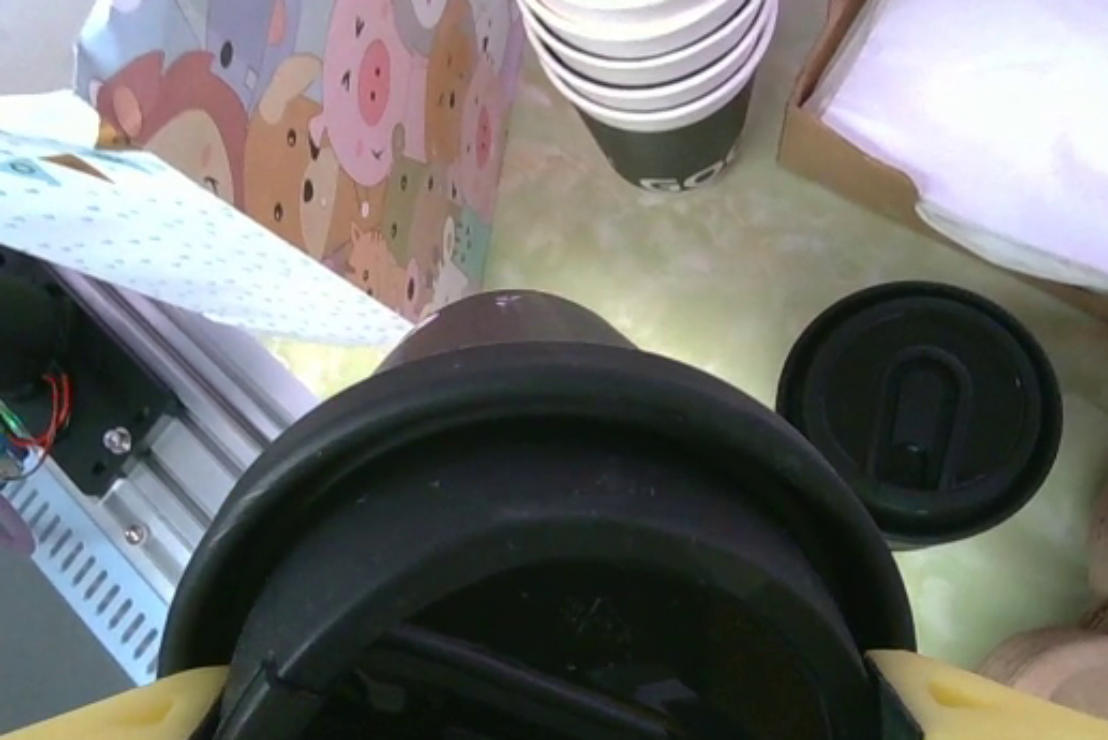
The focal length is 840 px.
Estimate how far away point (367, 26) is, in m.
0.259
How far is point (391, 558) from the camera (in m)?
0.072
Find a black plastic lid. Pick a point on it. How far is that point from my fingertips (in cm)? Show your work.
Where the fingertips would meet: pixel (548, 706), depth ~ 9.3 cm
Black plastic lid: pixel (924, 393), depth ~ 26.7 cm
Forward = object depth - fingertip depth = 26.7 - 9.3 = 17.4 cm
Right of the fingertips ~ 12.4 cm
Down from the fingertips ~ -3.2 cm
Total distance = sqrt(forward**2 + right**2 + down**2) = sqrt(17.4**2 + 12.4**2 + (-3.2)**2) = 21.6 cm
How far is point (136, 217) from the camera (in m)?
0.229
